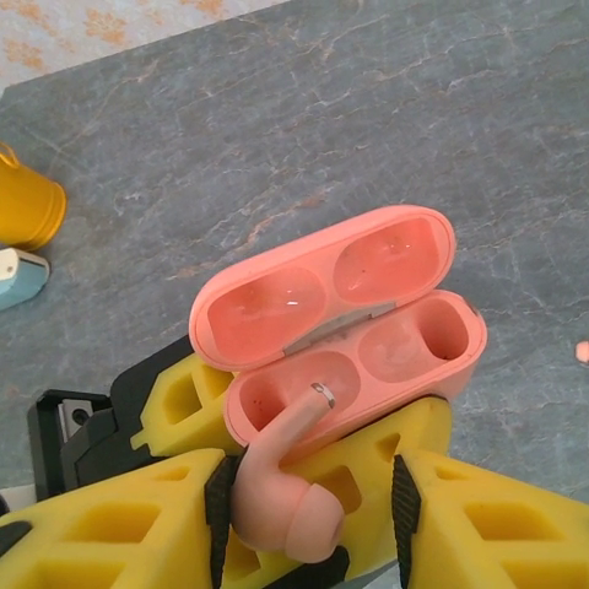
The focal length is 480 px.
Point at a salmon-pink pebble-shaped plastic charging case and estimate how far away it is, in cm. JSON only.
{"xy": [338, 309], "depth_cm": 10.4}
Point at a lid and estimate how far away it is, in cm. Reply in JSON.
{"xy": [277, 301], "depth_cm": 10.3}
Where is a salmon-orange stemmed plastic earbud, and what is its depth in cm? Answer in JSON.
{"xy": [281, 512], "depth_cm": 8.6}
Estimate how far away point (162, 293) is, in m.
0.466
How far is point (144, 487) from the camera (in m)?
0.073
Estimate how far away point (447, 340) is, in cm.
11.1
